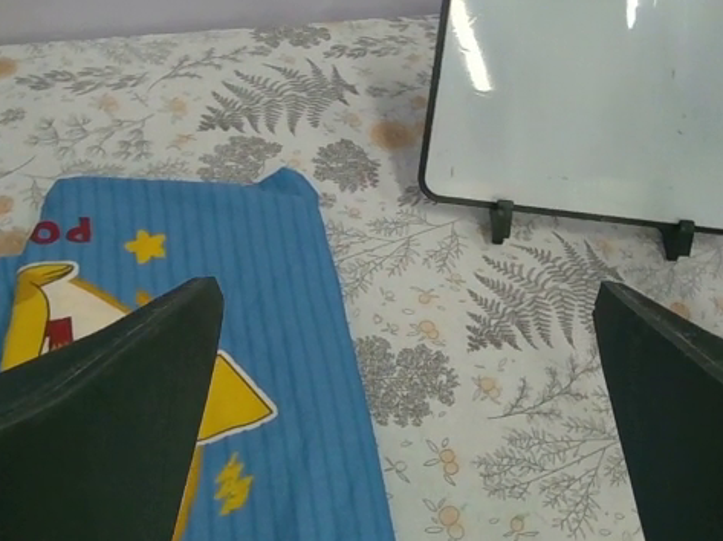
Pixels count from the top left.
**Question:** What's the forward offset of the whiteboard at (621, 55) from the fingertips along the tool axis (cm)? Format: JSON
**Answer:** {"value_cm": 34.2}

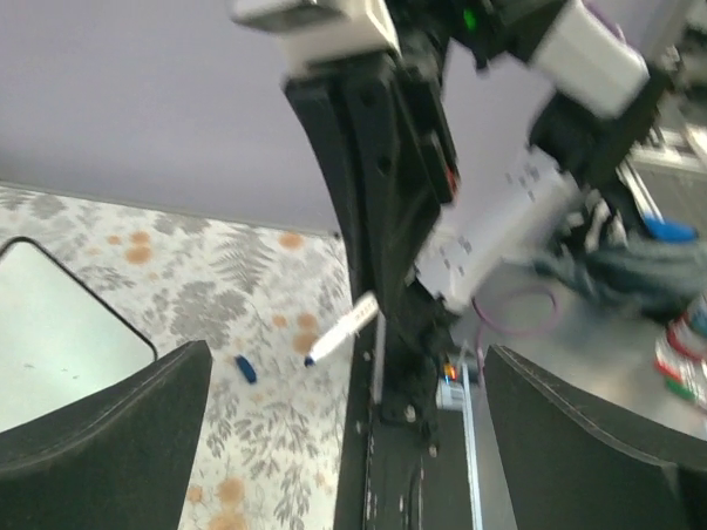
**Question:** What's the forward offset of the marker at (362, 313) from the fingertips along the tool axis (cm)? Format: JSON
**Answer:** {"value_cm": 7.1}

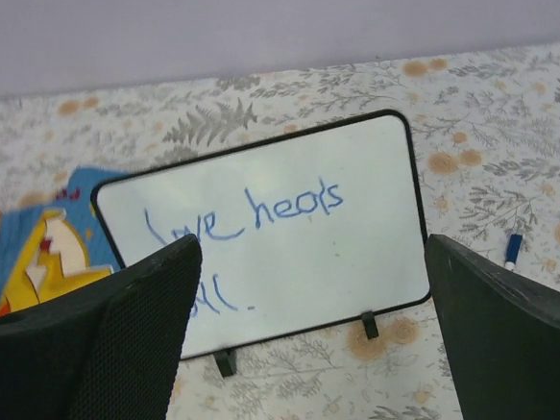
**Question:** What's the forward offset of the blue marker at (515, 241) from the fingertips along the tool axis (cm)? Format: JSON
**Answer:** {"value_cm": 19.1}

